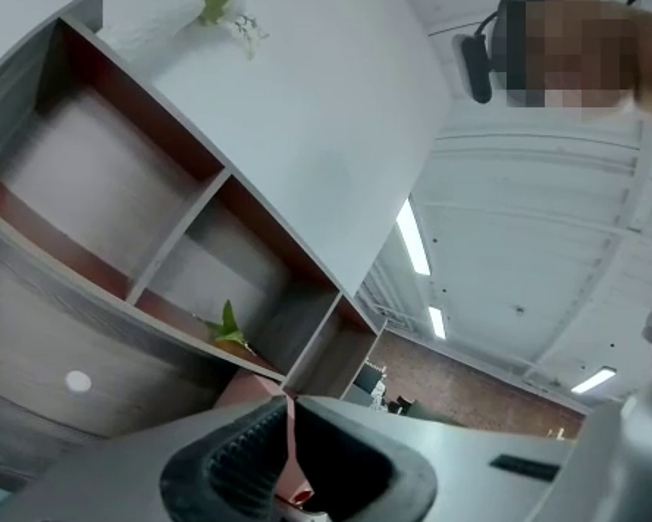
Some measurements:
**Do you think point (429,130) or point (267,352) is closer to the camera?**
Point (267,352) is nearer.

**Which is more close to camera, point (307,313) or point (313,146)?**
Point (307,313) is closest.

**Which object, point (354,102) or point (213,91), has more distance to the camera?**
The farther one is point (354,102).

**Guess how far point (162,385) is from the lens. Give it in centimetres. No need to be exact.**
Somewhere near 32 cm.

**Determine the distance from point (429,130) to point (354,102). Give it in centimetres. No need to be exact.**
I get 60 cm.

